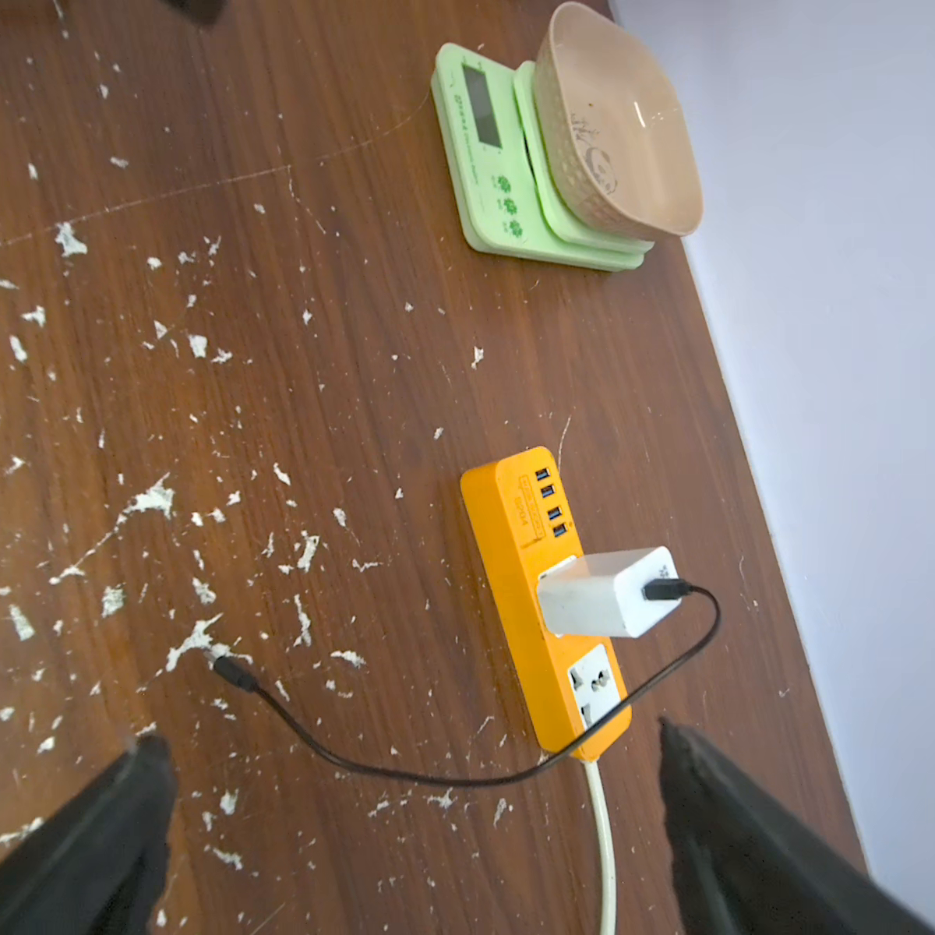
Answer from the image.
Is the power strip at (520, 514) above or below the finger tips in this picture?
above

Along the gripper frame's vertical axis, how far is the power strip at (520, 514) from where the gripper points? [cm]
down by 6.3 cm

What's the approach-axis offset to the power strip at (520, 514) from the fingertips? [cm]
19.0 cm

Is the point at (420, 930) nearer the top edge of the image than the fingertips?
no

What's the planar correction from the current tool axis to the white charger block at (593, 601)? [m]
right by 0.090 m; down by 0.079 m

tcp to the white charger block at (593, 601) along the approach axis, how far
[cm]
14.1 cm

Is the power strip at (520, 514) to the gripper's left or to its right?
right

